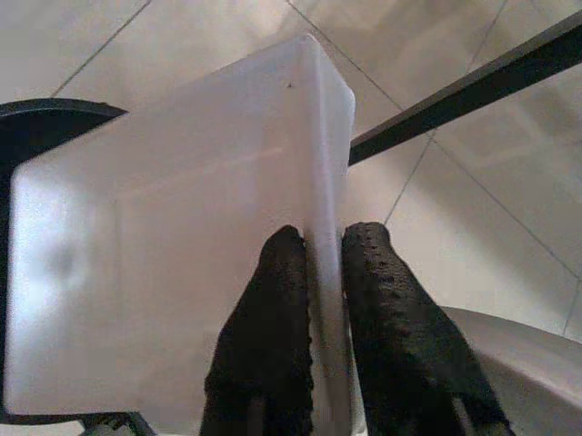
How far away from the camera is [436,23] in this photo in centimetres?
82.7

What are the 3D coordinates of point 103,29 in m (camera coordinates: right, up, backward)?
(-0.277, 0.273, -0.526)

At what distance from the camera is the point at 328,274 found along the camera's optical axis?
8.3 cm

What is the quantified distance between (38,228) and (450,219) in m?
0.782

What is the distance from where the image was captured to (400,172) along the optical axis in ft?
2.480

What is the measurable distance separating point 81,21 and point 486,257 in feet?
2.965

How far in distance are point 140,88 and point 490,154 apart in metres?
0.768

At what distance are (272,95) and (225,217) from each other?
0.043 meters

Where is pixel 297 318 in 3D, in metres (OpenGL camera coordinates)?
(0.001, -0.017, -0.063)

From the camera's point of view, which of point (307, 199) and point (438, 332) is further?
point (307, 199)

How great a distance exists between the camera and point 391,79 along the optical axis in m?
0.760

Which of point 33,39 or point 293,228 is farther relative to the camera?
point 33,39

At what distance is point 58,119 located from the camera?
30.9 cm

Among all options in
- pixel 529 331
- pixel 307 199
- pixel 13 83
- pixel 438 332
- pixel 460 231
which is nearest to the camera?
pixel 438 332

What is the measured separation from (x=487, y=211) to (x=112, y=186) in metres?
0.874

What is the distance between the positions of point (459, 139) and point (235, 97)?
0.825m

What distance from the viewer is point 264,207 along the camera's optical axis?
0.117 m

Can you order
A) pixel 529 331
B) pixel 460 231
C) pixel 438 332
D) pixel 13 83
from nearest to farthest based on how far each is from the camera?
pixel 438 332
pixel 529 331
pixel 13 83
pixel 460 231

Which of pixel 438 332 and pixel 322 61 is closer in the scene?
pixel 438 332

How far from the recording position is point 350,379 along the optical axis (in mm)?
79

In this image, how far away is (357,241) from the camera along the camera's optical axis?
0.082 m

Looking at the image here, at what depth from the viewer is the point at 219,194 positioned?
0.127 metres

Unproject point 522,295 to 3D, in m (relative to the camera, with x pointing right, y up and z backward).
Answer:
(0.562, -0.193, -0.893)
